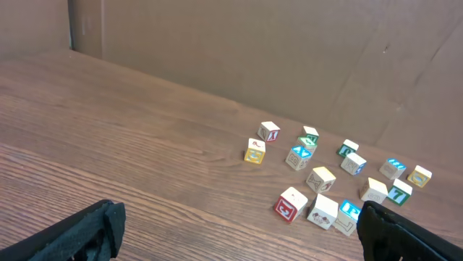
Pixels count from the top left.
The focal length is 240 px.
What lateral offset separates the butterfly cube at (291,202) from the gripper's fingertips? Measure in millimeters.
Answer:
79 right
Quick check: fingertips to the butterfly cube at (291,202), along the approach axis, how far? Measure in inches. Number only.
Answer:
6.5
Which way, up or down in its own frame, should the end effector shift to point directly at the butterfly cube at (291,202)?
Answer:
down
